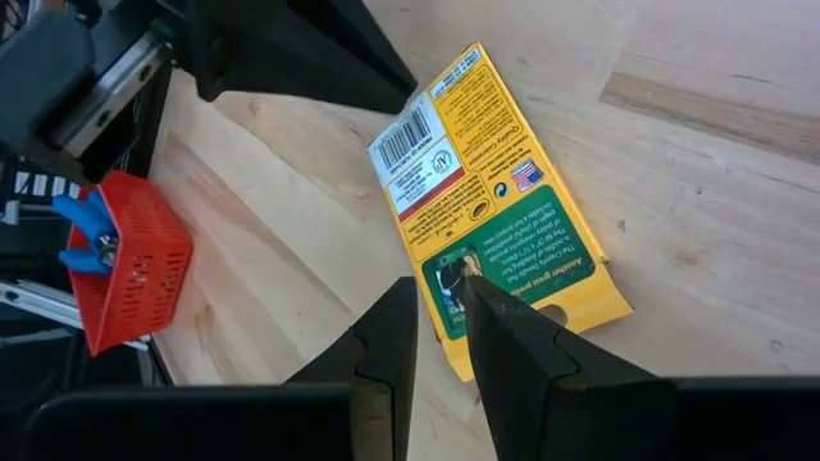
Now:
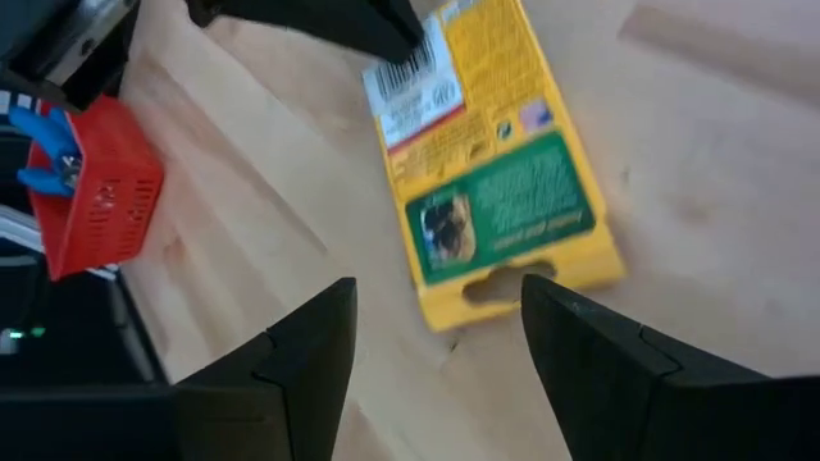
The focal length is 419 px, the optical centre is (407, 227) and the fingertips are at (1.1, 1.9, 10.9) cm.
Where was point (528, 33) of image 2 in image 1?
[510, 102]
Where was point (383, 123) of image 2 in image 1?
[392, 192]
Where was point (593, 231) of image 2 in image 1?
[594, 275]
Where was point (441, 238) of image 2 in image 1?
[458, 293]
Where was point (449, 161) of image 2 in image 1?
[455, 222]
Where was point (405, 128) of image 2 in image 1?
[412, 195]
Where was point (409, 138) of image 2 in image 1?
[416, 204]
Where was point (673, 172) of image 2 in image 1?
[663, 218]
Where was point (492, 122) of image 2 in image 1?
[489, 183]
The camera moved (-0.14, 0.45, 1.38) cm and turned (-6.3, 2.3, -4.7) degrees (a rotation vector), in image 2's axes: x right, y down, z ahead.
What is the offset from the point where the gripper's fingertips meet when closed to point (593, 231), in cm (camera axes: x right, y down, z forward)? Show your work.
In image 1: (594, 275)
Lens distortion: small
Without the rotation = (594, 275) rotated by (6.3, -2.3, 4.7) degrees = (570, 242)
Disparity in x = 570 - 593 = -23 px
Pixels from centre = 570 - 407 = 163 px
Depth = (focal length * move right - pixels from centre * move ahead) / disparity = (419 * (-0.14) - 163 * 1.38) / (-23) = (-58.66 - 224.94) / (-23) = -283.6 / (-23) = 12.3 cm
Right of the camera = (x - centre x) * depth / focal length = (593 - 407) * 12.3 / 419 = 5.5 cm
Down from the camera = (y - centre y) * depth / focal length = (231 - 227) * 12.3 / 419 = 0.1 cm
From the fingertips = (right, down, depth) - fingertips = (5.5, 0.1, 12.3) - (1.1, 1.9, 10.9) = (4.4, -1.8, 1.4) cm
Between the fingers? no
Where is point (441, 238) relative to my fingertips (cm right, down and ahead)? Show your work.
In image 1: (458, 293)
Lens distortion: small
Without the rotation = (458, 293) rotated by (6.3, -2.3, 4.7) degrees = (437, 249)
Disparity in y = 249 - 238 = 11 px
Pixels from centre = 249 - 227 = 22 px
Depth = (focal length * move down - pixels from centre * move ahead) / disparity = (419 * 0.45 - 22 * 1.38) / 11 = (188.55 - 30.36) / 11 = 158.19 / 11 = 14.4 cm
Right of the camera = (x - centre x) * depth / focal length = (441 - 407) * 14.4 / 419 = 1.2 cm
Down from the camera = (y - centre y) * depth / focal length = (238 - 227) * 14.4 / 419 = 0.4 cm
From the fingertips = (right, down, depth) - fingertips = (1.2, 0.4, 14.4) - (1.1, 1.9, 10.9) = (0.1, -1.5, 3.5) cm
Between the fingers? no
